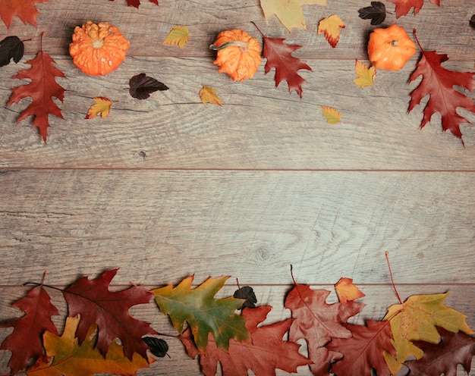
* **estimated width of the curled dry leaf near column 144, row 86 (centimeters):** 3
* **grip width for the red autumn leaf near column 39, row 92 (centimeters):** 7
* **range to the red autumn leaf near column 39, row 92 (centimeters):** 99
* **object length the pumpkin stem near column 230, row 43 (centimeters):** 5
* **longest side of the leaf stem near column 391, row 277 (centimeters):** 7
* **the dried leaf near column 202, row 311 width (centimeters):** 9
